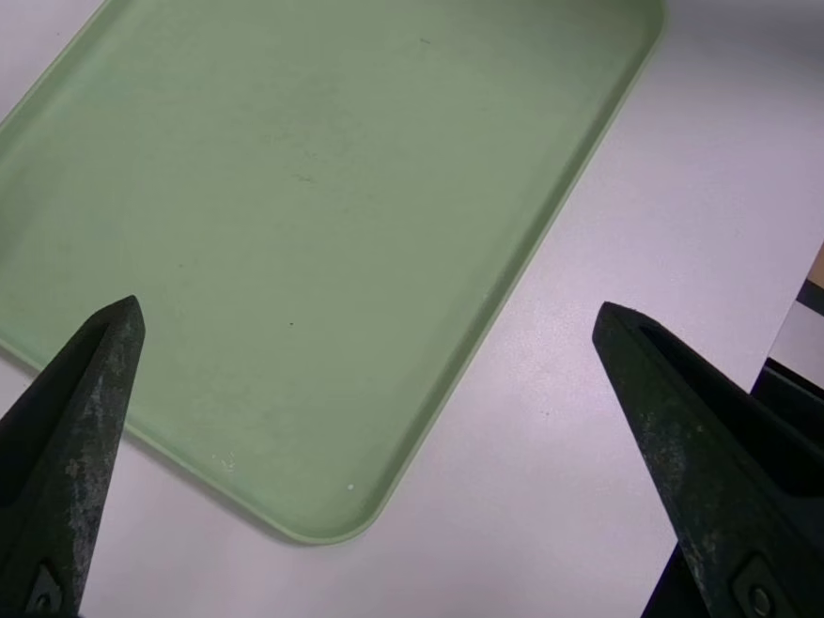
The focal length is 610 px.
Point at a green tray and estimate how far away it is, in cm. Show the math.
Pixel: (285, 165)
Opposite edges: (78, 35), (509, 289)
Apparent size = sqrt((509 - 78)**2 + (289 - 35)**2) = 500 px
Physical size ~ 27.2 cm
Depth = focal length * physical size / apparent size = 610 * 27.2 / 500 = 33.2 cm
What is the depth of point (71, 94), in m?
0.33
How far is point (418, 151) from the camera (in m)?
0.34
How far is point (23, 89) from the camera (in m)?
0.33
